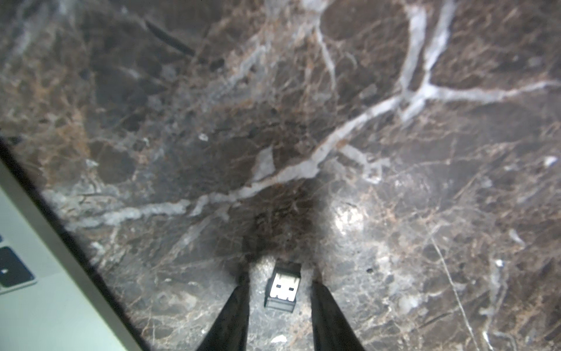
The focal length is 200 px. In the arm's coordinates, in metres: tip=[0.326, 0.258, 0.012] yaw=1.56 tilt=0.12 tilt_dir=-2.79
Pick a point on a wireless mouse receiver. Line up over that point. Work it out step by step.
Wireless mouse receiver: at (282, 288)
Where the gripper would land: (279, 292)
Offset right in the picture ≈ 0.002 m
Offset up in the picture ≈ 0.007 m
Picture right, in the arm's axes = (cos(yaw), sin(yaw)) = (cos(1.56), sin(1.56)) = (0.011, 1.000)
Picture up, in the arm's axes = (-sin(yaw), cos(yaw)) = (-1.000, 0.011)
Move = offset right × picture right + offset up × picture up = 0.002 × (0.011, 1.000) + 0.007 × (-1.000, 0.011) = (-0.007, 0.002) m
Goal = tip + move = (0.326, 0.258) + (-0.007, 0.002) = (0.319, 0.260) m
Length of the move = √((-0.007)² + 0.002²) = 0.007 m
Already lined up (within 0.02 m)? 0.007 < 0.02, so yes
